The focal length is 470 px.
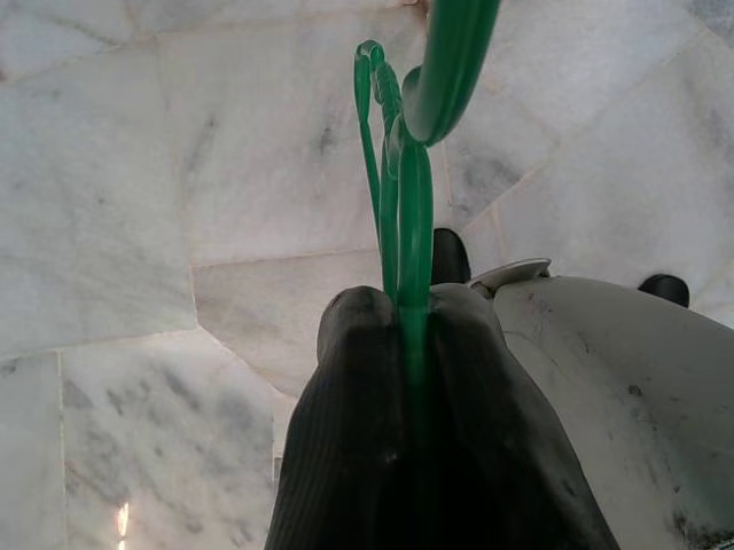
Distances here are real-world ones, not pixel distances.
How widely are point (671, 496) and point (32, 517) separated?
0.915m

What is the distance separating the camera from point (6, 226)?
67.3 centimetres

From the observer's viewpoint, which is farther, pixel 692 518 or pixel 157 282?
pixel 157 282

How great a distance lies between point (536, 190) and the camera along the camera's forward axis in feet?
2.099

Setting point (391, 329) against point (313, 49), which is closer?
point (391, 329)

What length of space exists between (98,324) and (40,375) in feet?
0.399

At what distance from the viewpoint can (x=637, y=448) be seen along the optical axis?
0.424ft

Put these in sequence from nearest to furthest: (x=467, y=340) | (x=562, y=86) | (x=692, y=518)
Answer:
(x=467, y=340)
(x=692, y=518)
(x=562, y=86)

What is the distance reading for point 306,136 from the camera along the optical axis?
0.643 m

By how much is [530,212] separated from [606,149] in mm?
131

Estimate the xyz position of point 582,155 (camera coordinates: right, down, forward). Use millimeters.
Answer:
(288, -160, 633)

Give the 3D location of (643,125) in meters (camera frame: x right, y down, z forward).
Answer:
(0.369, -0.199, 0.626)

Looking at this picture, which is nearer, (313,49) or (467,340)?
(467,340)

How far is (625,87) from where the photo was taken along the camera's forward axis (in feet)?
2.041

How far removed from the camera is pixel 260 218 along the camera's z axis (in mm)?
657

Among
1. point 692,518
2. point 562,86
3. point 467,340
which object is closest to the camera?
point 467,340

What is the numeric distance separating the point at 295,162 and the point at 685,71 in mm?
538

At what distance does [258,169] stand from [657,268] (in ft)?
1.884

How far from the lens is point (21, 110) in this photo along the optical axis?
0.652 meters

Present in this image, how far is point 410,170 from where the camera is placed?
0.082 m

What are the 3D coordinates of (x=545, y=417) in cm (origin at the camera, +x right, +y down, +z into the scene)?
(2.4, 2.0, 6.3)

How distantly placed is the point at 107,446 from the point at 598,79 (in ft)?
2.911

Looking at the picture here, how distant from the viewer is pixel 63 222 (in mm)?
670
